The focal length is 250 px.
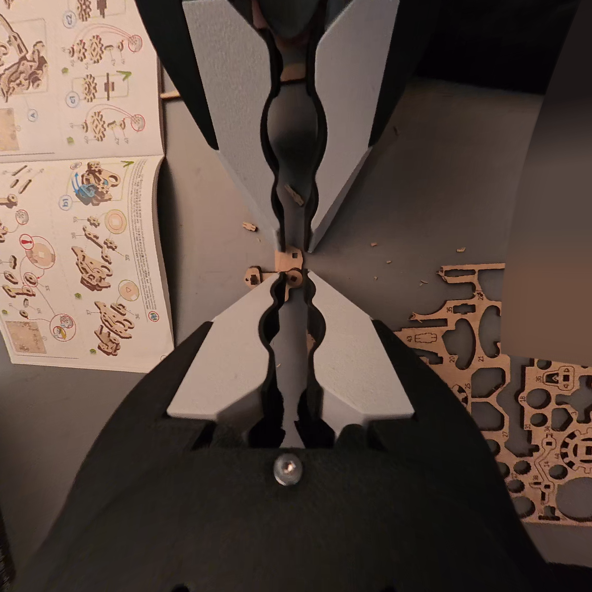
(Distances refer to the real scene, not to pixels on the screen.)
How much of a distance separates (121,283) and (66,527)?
15.2cm

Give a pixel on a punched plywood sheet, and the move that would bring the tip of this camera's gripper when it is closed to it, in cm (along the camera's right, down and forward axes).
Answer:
(480,400), offset (11.4, 7.9, 0.0)

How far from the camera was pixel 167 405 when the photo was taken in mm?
66

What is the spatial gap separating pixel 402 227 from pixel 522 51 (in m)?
0.09

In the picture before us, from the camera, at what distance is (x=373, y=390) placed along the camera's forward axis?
70 millimetres

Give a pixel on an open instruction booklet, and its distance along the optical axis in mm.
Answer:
[80,224], 160 mm

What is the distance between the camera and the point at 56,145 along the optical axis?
169mm

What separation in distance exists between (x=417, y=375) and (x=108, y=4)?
268 millimetres

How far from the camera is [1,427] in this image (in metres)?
0.21

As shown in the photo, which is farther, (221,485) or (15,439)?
(15,439)

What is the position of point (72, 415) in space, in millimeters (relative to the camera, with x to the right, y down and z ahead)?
(-178, 95, 198)

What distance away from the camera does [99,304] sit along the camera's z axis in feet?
0.57

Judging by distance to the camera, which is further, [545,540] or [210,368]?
[545,540]

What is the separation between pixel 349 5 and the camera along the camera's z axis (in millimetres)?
76

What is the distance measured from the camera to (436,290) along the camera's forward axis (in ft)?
0.50

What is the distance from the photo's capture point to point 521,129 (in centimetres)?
13.6

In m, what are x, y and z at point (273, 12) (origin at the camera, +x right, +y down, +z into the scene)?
(-0.009, -0.111, 0.098)

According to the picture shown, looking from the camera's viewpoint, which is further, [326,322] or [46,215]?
[46,215]
